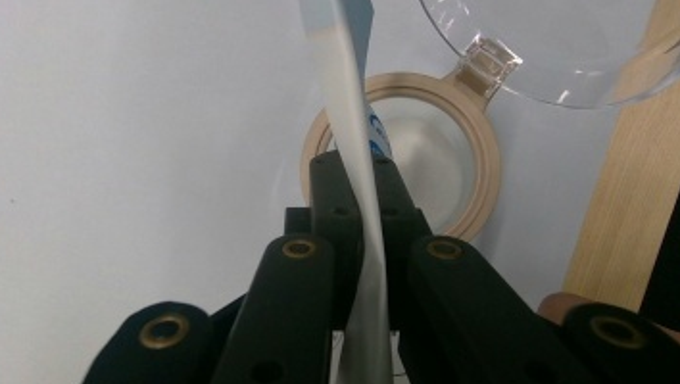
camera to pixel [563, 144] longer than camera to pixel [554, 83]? yes
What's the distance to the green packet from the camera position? I can't answer that: there isn't a green packet in the photo.
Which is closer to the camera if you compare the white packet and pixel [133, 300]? the white packet
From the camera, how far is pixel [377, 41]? 10.4 inches
